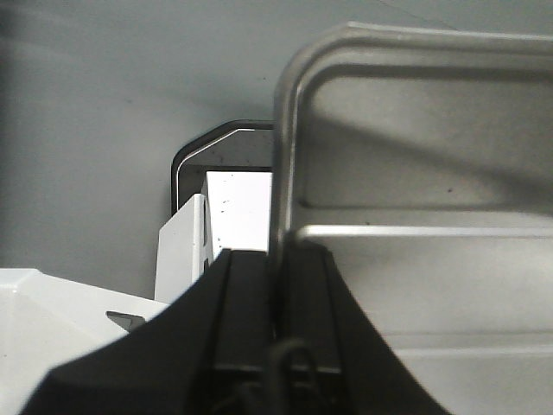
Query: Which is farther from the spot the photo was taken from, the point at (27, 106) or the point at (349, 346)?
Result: point at (27, 106)
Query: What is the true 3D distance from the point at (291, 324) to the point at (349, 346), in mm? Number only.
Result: 13
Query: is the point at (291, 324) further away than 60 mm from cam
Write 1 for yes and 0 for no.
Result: 1
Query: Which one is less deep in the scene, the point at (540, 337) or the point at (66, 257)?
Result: point at (540, 337)
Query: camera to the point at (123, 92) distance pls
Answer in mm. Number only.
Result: 962
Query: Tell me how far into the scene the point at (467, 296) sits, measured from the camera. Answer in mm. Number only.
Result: 160
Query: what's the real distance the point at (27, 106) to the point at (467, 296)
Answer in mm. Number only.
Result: 1177
